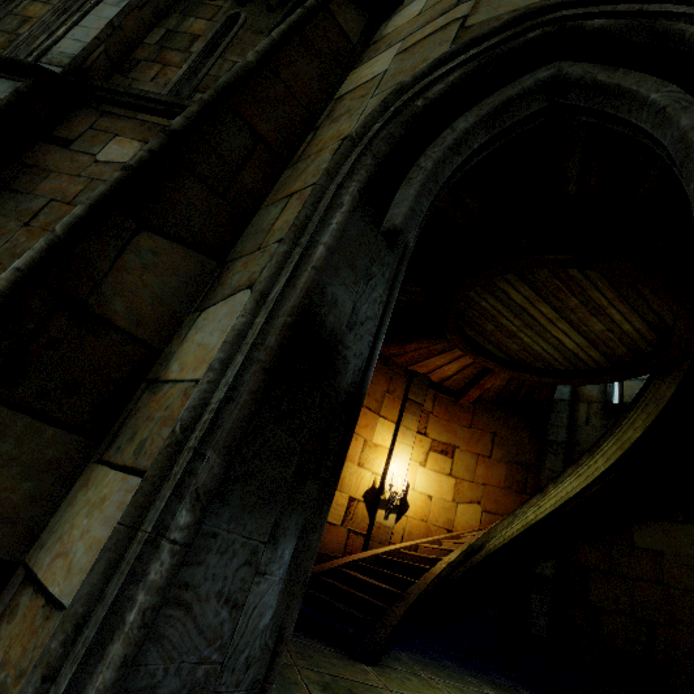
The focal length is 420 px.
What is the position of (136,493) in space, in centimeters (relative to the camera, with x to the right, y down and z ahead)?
(-67, 47, 136)

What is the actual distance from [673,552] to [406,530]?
16.7 feet

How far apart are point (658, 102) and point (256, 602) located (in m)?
2.74

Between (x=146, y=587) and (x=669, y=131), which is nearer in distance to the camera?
(x=146, y=587)

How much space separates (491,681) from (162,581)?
803cm

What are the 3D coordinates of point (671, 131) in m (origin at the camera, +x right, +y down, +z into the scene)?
(1.48, -0.98, 1.87)

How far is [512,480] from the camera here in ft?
31.6

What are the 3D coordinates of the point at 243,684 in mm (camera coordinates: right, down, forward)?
(-362, 1188, 1444)

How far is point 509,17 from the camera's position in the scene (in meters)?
2.27

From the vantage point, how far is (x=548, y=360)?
7.68 m

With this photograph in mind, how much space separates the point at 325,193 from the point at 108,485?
162 centimetres

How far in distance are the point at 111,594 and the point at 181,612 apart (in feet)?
0.68

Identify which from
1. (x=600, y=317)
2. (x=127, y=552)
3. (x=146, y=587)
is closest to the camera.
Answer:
(x=146, y=587)

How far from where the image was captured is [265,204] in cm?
279

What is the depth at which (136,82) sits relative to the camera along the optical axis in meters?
6.42

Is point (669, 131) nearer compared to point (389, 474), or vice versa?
point (669, 131)

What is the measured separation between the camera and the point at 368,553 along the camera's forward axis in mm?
8349

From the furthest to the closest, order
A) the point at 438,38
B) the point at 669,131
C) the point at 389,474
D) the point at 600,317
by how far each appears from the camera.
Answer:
1. the point at 389,474
2. the point at 600,317
3. the point at 438,38
4. the point at 669,131

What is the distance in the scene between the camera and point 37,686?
1110 mm

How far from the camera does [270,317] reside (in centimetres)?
170

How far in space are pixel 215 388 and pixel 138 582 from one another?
65 cm

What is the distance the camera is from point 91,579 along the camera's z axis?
1.23 metres

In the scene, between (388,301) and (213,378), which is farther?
(388,301)
